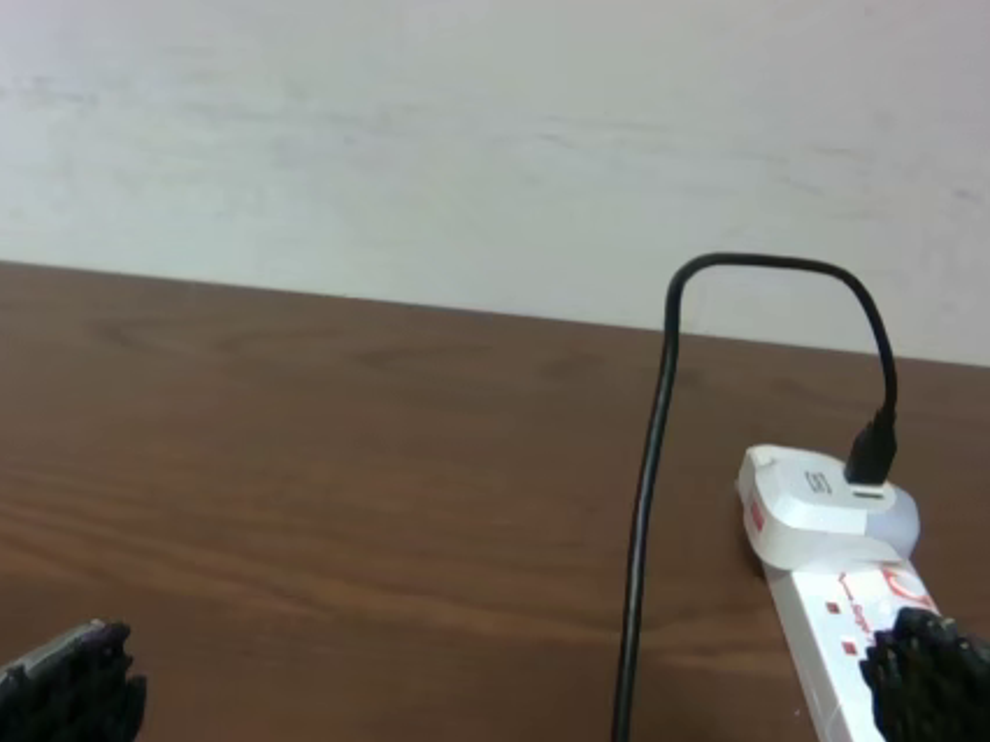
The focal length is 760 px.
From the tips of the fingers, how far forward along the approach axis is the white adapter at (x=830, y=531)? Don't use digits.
eight inches
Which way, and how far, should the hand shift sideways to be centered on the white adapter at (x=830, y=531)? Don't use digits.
six inches to the right
